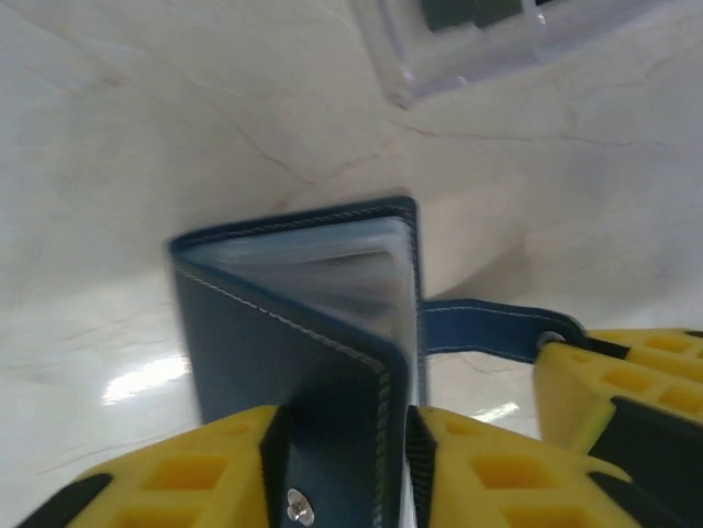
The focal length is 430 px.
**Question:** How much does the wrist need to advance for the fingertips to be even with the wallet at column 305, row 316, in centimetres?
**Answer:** 1.2 cm

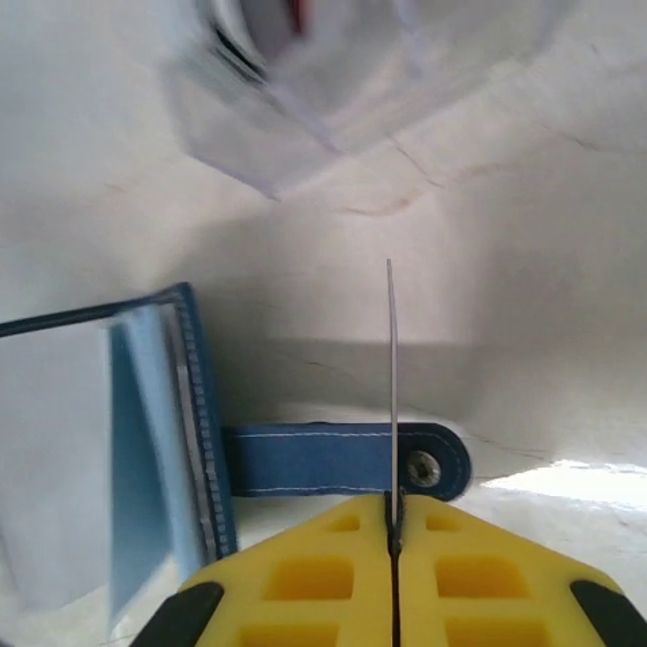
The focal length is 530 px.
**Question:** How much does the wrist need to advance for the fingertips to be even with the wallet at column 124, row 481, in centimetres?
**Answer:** 4.4 cm

